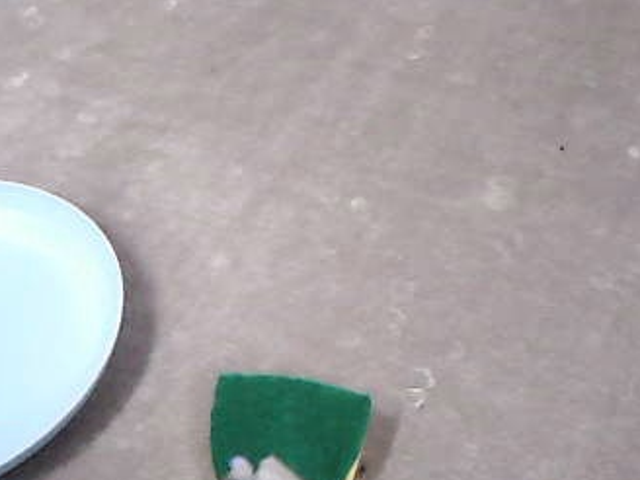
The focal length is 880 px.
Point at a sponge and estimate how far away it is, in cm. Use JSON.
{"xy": [301, 420], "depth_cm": 35.9}
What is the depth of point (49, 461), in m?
0.398
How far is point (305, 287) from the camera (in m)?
0.452
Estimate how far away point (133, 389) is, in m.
0.420
